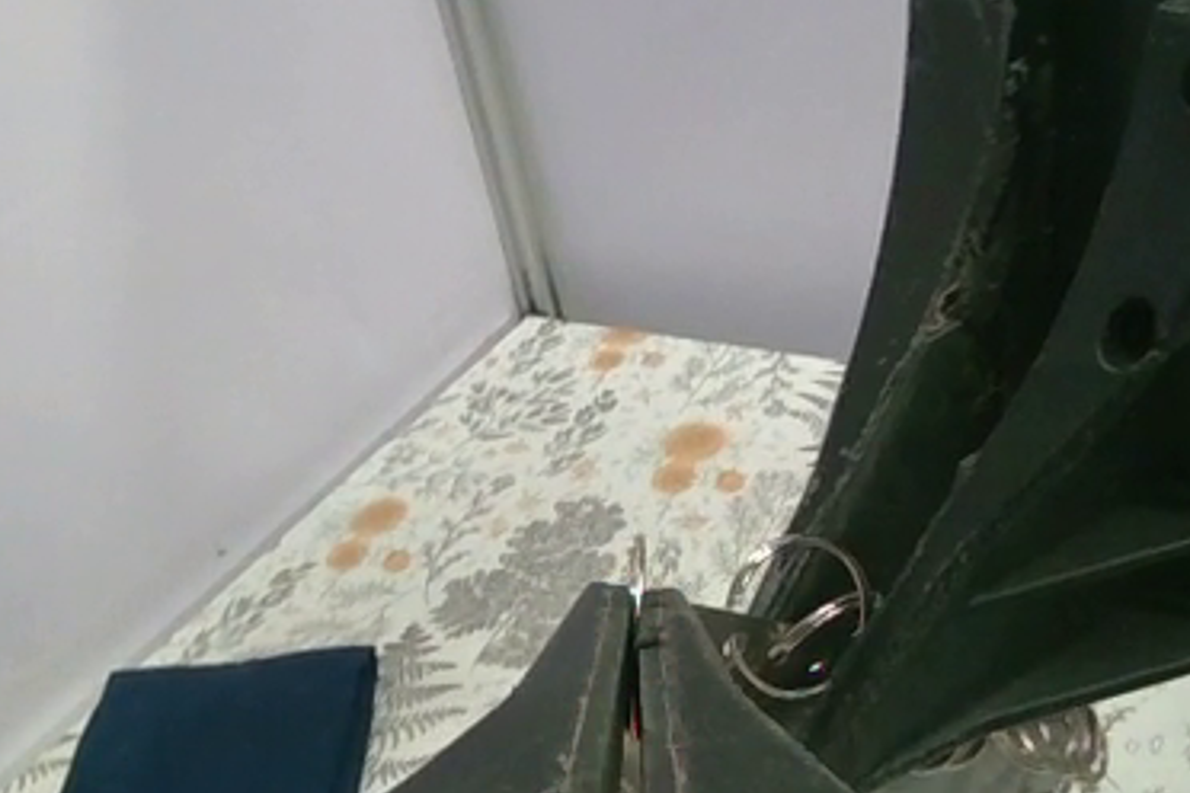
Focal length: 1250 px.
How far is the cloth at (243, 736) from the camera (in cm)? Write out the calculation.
Actual size ≈ 15.3 cm
Endpoints: (85, 735), (367, 738)
Size in pixels = √((367 − 85)² + (738 − 735)²) = 282 px
Distance from the camera = focal length × actual size / size in pixels = 1250 × 15.3 / 282 = 67.8 cm
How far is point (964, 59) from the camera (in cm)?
17.9
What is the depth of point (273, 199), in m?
0.828
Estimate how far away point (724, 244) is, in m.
0.958
